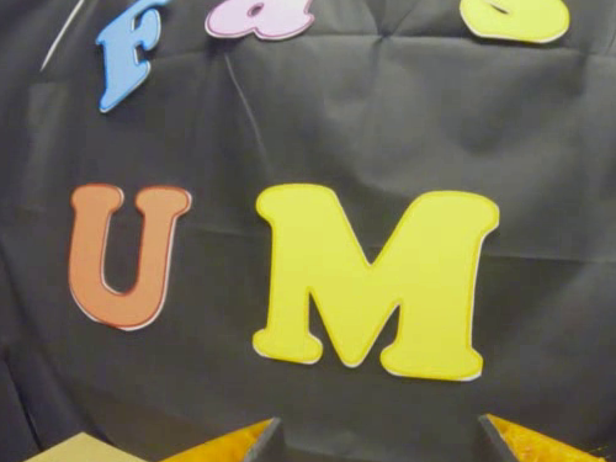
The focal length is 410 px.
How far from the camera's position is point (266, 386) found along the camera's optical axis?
0.60 meters

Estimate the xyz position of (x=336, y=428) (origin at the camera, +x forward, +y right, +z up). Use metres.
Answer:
(0.551, 0.032, -0.352)

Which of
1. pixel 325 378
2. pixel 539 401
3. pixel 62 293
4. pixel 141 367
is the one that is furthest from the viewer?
pixel 62 293

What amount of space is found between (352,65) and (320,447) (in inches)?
27.69

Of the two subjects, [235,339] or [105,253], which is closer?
[235,339]

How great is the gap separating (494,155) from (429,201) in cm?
12.1

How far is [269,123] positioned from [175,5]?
493mm

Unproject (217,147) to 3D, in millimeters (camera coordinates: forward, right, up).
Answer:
(653, -159, 162)

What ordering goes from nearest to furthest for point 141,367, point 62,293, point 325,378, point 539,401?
point 539,401 < point 325,378 < point 141,367 < point 62,293

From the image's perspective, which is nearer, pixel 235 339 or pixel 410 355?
pixel 410 355

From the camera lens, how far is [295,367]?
583mm

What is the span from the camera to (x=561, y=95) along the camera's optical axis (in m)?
0.47

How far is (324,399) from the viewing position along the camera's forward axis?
56.2 cm

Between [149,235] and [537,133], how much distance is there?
0.67 meters

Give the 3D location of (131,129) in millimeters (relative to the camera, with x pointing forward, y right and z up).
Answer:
(726, -370, 232)

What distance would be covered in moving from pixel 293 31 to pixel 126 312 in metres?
0.65

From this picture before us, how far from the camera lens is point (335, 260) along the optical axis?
56.5cm

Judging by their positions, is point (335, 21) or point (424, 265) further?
point (335, 21)

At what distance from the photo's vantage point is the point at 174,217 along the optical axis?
66.8 cm

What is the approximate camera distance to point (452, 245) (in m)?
0.50

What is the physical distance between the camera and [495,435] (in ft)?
0.38

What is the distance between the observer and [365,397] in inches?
21.26

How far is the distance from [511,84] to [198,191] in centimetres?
53.9
